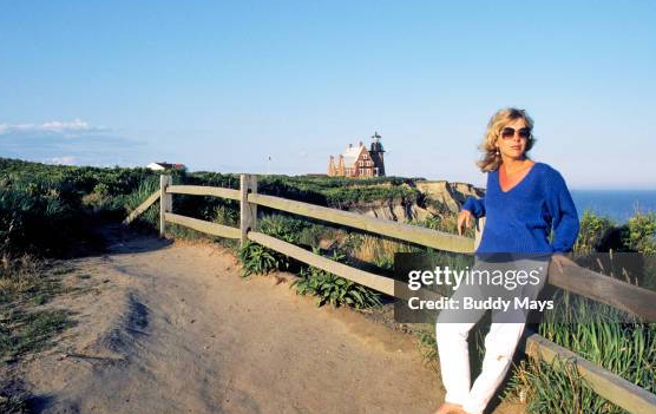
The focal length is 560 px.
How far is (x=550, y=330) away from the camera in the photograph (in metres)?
4.04

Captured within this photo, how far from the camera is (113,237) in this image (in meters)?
9.93

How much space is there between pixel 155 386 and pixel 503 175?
2933 mm

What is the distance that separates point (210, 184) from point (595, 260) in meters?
11.4

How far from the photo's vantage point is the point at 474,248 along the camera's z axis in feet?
14.3

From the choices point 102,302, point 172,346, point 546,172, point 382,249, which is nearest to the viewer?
point 546,172

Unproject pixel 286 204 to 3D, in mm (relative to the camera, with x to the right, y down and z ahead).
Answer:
(-515, -28, 6849)

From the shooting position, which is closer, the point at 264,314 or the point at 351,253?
the point at 264,314

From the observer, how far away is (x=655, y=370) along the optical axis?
3.48m

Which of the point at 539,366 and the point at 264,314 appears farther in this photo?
the point at 264,314

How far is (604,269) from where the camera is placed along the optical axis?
18.9 ft

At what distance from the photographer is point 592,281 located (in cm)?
327

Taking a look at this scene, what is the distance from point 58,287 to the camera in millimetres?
6405

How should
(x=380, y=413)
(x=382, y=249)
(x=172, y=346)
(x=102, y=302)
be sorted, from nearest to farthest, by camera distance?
1. (x=380, y=413)
2. (x=172, y=346)
3. (x=102, y=302)
4. (x=382, y=249)

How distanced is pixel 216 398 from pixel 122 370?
0.80 m

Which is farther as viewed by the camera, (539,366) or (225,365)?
(225,365)

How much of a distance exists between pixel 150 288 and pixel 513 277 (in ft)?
15.1

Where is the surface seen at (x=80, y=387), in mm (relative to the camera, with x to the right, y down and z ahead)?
(-1757, 1283, 3950)

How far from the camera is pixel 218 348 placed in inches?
199

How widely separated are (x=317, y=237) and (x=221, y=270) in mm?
2253

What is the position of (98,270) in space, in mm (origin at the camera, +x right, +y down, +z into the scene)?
(-3022, 839, 7331)

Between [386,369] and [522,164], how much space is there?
2.19 m

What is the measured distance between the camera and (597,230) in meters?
7.66
